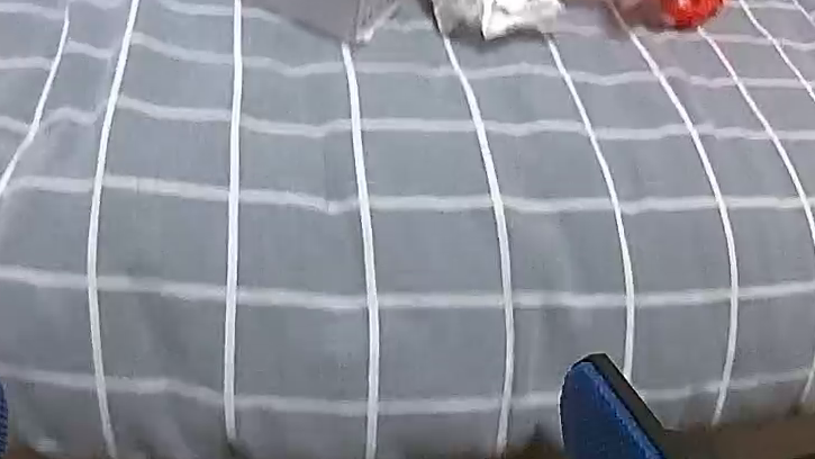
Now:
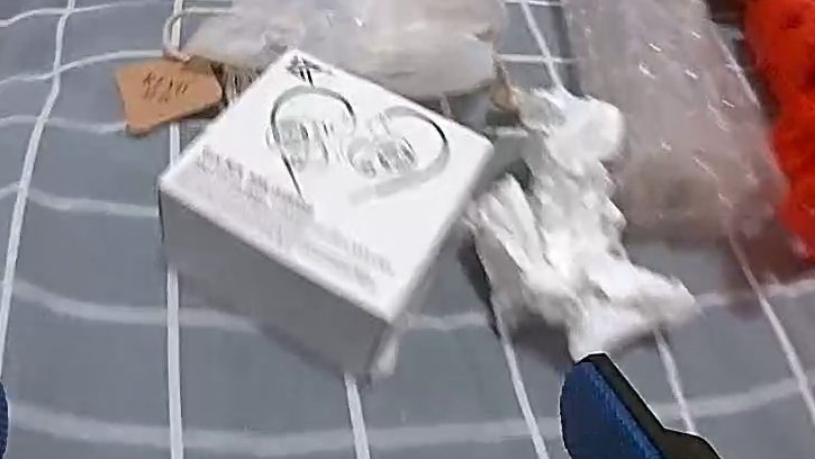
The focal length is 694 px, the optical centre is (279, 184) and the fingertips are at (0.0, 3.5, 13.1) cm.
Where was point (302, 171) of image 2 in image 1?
out of view
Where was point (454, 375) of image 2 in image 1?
[408, 43]
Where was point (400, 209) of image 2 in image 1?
out of view
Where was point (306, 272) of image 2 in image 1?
out of view
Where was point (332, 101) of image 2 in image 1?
out of view
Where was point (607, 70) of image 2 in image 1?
out of view
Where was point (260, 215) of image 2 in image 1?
out of view
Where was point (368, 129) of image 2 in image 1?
out of view
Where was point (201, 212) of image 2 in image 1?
out of view
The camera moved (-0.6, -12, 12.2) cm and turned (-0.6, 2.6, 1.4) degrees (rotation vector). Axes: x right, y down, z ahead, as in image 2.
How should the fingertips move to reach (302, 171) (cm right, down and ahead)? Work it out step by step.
Match in image 1: out of view, so can't triangulate
Estimated depth ~ 18.2 cm
Right of the camera = (x - centre x) * depth / focal length = (302 - 279) * 18.2 / 694 = 0.6 cm
Down from the camera = (y - centre y) * depth / focal length = (171 - 184) * 18.2 / 694 = -0.3 cm
From the fingertips = (right, down, depth) - fingertips = (0.6, -0.3, 18.2) - (0.0, 3.5, 13.1) = (0.6, -3.8, 5.1) cm
Would the fingertips close on that exact spot? no
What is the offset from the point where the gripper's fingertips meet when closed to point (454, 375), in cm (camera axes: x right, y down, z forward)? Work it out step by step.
Match in image 1: (408, 43)
Lens distortion: small
With the camera's turn undone = (408, 43) rotated by (0.6, -2.6, -1.4) degrees = (372, 34)
Disparity in y = 34 - 375 = -341 px
Pixels from centre = 34 - 184 = -150 px
Depth = (focal length * move down - pixels from centre * move ahead) / disparity = (694 * (-12) - (-150) * 12.2) / (-341) = (-8328 - (-1830)) / (-341) = -6498 / (-341) = 19.1 cm
Right of the camera ~ 5.1 cm
Down from the camera ~ 5.5 cm
From the fingertips = (right, down, depth) - fingertips = (5.1, 5.5, 19.1) - (0.0, 3.5, 13.1) = (5.1, 2.0, 6.0) cm
Would the fingertips close on that exact spot? no
